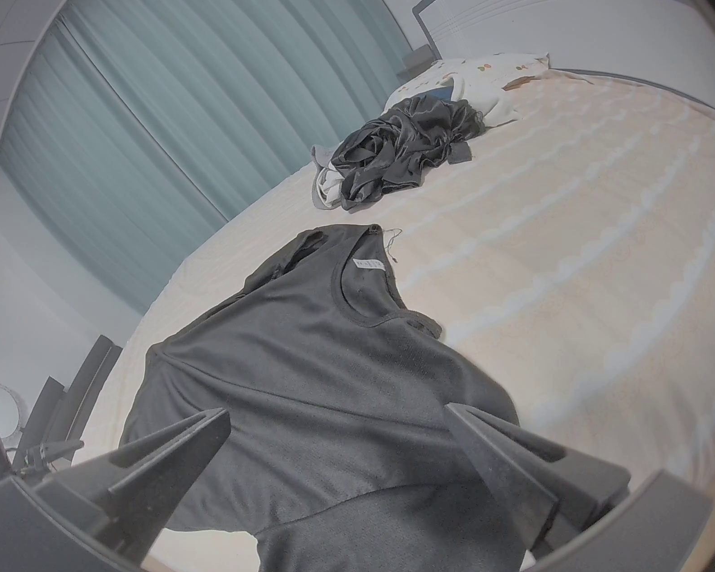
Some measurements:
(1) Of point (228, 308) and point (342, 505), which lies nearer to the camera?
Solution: point (342, 505)
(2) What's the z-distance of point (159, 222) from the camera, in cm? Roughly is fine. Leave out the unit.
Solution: 143
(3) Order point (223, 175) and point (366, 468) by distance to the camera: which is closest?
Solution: point (366, 468)
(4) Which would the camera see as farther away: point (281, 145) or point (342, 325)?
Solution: point (281, 145)
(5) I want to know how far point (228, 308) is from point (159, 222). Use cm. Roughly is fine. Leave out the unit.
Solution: 180
